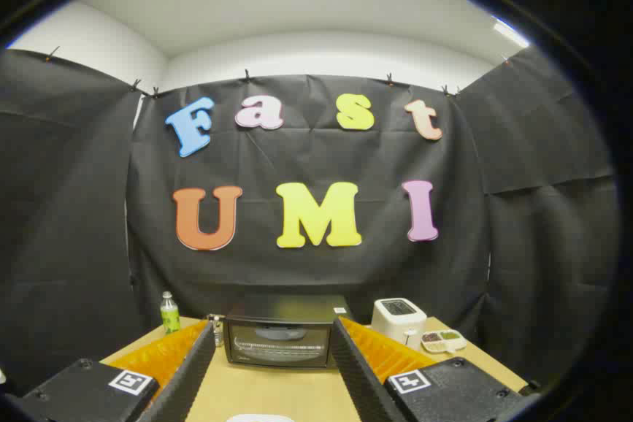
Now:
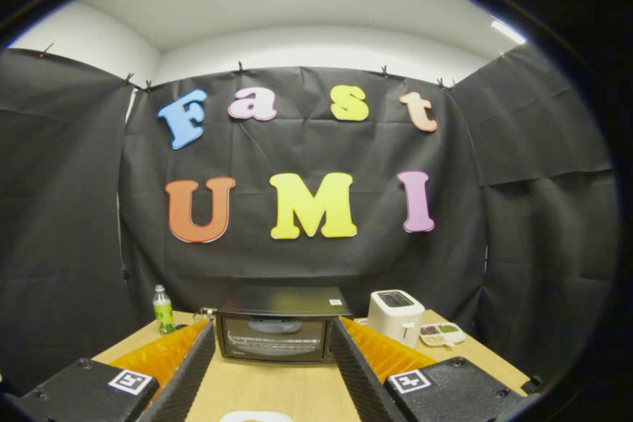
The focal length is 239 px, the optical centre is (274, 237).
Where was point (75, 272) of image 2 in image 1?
[83, 277]
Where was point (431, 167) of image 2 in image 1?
[435, 176]
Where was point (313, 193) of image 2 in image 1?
[319, 203]
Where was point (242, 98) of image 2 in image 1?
[248, 107]
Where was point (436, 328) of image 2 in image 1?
[438, 335]
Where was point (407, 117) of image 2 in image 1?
[412, 125]
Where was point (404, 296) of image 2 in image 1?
[406, 304]
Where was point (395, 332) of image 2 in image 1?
[397, 338]
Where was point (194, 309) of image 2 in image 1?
[201, 316]
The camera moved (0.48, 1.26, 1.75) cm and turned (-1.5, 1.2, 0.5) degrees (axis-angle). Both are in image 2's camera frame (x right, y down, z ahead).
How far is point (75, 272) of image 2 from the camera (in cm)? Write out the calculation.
Match in image 1: (83, 277)
Lens distortion: too large to triangulate
Depth ≈ 69.9 cm
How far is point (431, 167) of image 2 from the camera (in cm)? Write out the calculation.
Match in image 1: (435, 176)
Lens distortion: too large to triangulate
Depth ≈ 89.9 cm
